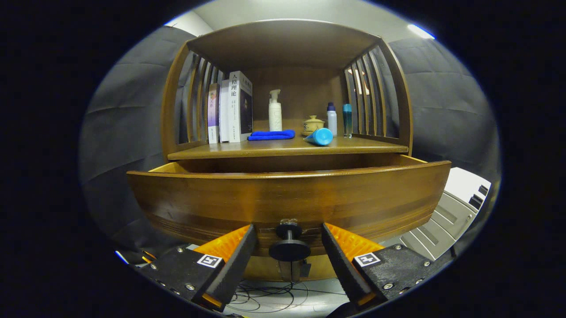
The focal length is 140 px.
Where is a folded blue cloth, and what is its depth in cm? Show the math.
Location: (271, 135)
Edge pixels: (248, 136), (295, 134)
Apparent span = √((295 − 248)² + (136 − 134)²) = 47 px
True span ≈ 13.9 cm
Depth = focal length × true span ÷ apparent span = 140 × 13.9 ÷ 47 = 41.4 cm
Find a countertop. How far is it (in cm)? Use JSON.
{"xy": [208, 152], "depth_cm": 23.8}
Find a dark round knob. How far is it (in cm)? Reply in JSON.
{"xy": [289, 248], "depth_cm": 10.6}
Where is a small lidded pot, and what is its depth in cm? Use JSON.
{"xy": [313, 124], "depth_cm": 43.9}
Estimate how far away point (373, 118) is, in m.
0.358
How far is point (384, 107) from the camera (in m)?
0.294
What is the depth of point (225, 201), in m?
0.134
